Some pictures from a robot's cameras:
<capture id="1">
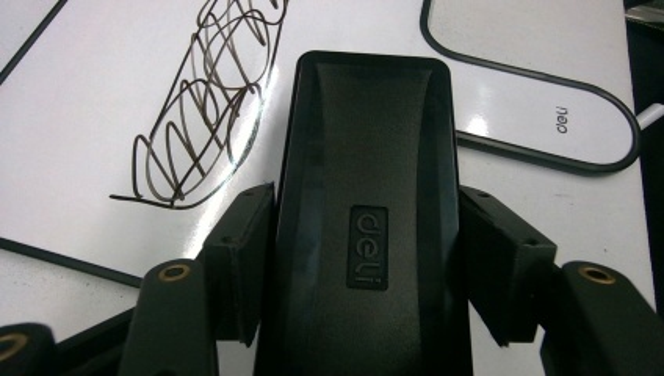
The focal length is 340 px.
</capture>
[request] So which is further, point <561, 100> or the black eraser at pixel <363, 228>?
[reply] Point <561, 100>.
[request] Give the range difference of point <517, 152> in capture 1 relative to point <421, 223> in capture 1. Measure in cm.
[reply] 5.1 centimeters.
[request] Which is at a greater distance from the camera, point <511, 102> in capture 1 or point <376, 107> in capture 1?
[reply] Point <511, 102> in capture 1.
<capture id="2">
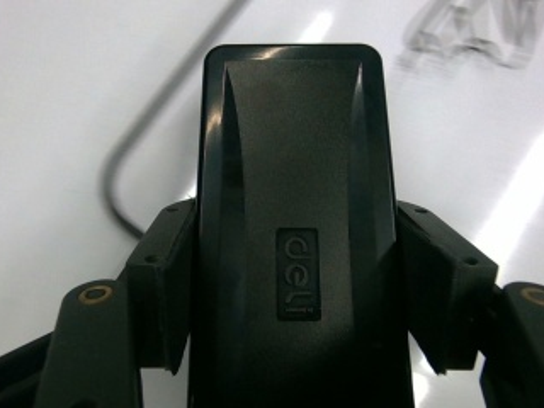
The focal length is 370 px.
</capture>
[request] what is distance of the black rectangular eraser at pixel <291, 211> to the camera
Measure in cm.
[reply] 7.9 centimeters.
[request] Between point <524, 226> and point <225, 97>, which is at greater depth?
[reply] Point <524, 226>.
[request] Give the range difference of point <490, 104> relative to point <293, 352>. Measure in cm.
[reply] 5.6 centimeters.
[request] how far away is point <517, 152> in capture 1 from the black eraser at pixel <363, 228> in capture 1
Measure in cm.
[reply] 8.5 centimeters.
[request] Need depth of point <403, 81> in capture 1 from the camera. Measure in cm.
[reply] 9.3 centimeters.
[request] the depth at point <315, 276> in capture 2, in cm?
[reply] 7.5 centimeters.
